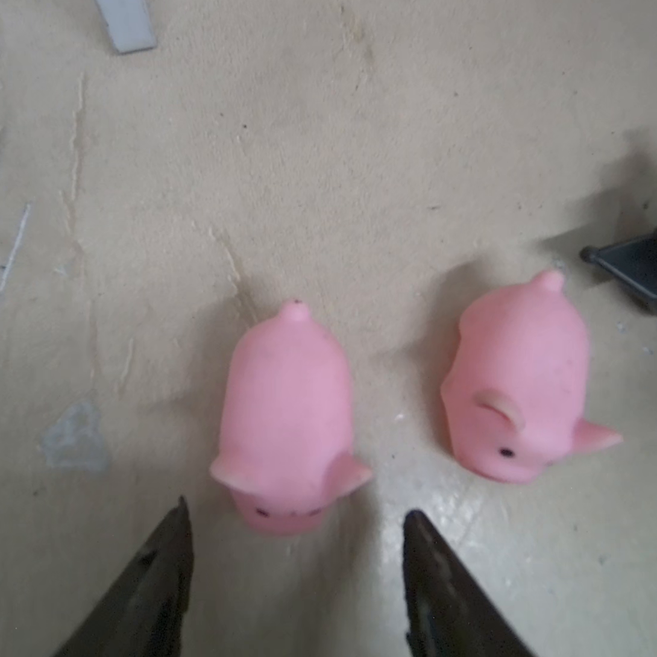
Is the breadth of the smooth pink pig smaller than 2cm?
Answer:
No
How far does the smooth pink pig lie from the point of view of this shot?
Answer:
Around 8.6cm.
